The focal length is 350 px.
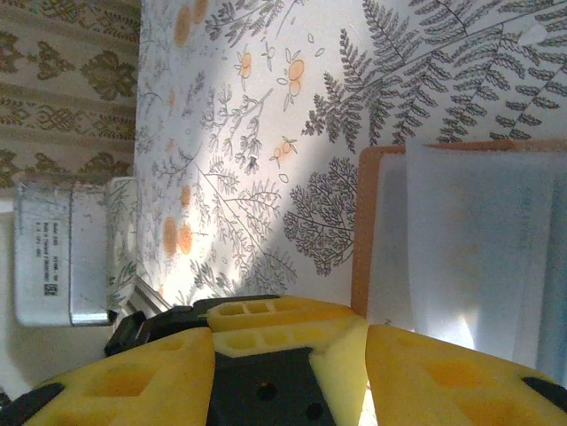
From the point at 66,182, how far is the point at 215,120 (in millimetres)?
187

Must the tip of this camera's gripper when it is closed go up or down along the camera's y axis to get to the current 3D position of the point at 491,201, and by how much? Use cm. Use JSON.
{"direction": "up", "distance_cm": 3.9}

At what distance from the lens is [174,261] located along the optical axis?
1.106ft

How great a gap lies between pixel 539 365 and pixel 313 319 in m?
0.07

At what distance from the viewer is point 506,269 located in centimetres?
10.2

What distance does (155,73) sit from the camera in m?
0.39

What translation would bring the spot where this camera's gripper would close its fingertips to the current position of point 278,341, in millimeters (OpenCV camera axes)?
(-4, 8, 24)

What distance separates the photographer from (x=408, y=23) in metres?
0.14

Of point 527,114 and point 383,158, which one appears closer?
point 527,114

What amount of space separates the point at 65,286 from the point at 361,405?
0.10 m

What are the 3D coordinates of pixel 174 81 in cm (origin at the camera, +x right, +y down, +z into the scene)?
(-11.1, -13.0, 34.0)

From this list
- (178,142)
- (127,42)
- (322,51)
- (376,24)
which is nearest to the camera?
(376,24)

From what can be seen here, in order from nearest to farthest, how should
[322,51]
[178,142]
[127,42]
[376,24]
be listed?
1. [376,24]
2. [322,51]
3. [178,142]
4. [127,42]

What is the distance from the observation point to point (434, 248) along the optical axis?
0.376ft

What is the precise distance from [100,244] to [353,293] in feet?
0.34

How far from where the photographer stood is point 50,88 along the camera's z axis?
0.45 m

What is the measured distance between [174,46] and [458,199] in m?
0.33

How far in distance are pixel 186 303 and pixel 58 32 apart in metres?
0.40

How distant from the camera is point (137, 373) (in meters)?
0.07

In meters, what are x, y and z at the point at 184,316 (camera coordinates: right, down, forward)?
(-0.042, 0.043, 0.142)

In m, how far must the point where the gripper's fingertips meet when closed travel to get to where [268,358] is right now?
0.02

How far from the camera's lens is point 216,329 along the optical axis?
134mm

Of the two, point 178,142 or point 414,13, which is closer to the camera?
point 414,13

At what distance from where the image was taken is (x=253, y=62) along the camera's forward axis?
229 millimetres

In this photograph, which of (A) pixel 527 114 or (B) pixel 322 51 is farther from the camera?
(B) pixel 322 51

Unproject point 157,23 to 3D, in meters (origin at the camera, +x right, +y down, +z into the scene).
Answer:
(-0.144, -0.211, 0.382)

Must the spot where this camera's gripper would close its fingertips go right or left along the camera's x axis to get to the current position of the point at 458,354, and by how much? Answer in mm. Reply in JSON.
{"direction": "right", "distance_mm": 35}
